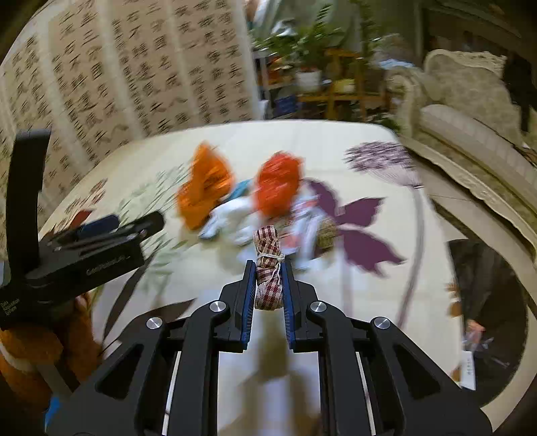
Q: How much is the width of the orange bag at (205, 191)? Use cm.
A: I'd say 4.5 cm.
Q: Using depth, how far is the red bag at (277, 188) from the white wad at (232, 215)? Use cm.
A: That's roughly 4.5 cm.
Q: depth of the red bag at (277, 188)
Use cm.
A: I'd estimate 17.3 cm.
